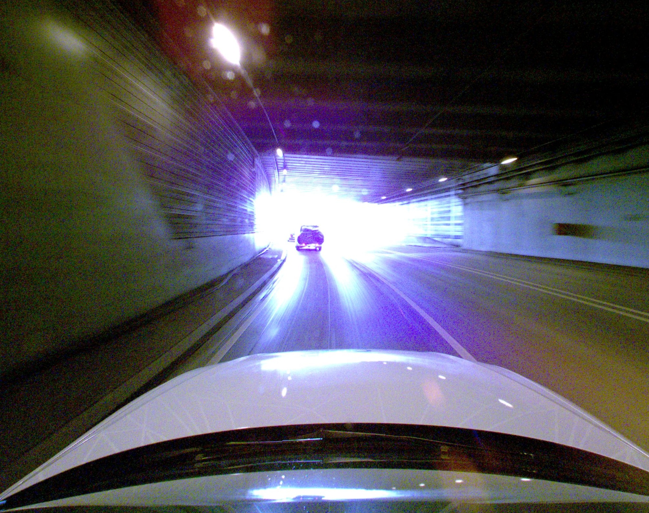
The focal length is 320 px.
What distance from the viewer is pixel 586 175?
11576mm

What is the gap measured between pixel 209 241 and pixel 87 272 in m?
4.49

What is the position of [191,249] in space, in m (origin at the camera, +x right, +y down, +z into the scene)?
(-3.05, -0.19, 7.63)

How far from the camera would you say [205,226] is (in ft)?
28.0

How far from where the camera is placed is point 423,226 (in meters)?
30.5

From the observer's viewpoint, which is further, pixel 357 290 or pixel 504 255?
pixel 504 255

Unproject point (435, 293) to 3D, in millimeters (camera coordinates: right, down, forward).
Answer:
(2542, 812, 7312)

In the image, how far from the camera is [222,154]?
9.82 m

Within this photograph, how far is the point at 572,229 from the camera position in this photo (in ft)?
41.5

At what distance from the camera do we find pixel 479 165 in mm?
18075

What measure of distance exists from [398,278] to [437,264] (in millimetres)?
4047

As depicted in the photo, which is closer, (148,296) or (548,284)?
(148,296)

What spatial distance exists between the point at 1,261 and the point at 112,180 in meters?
1.86

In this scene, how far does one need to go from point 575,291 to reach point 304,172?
17267 millimetres

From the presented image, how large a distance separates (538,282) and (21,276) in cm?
977

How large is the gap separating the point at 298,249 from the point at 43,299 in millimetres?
18941

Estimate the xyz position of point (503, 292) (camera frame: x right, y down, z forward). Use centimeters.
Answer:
(398, 78, 704)

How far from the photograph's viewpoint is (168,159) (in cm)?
642

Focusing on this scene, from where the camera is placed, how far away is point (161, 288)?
6.35 meters

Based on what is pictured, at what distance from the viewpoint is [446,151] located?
15.2 m

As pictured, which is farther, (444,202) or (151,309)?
(444,202)

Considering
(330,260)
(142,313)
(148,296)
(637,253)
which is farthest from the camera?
(330,260)

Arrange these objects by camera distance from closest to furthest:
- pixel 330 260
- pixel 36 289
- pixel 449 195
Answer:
1. pixel 36 289
2. pixel 330 260
3. pixel 449 195
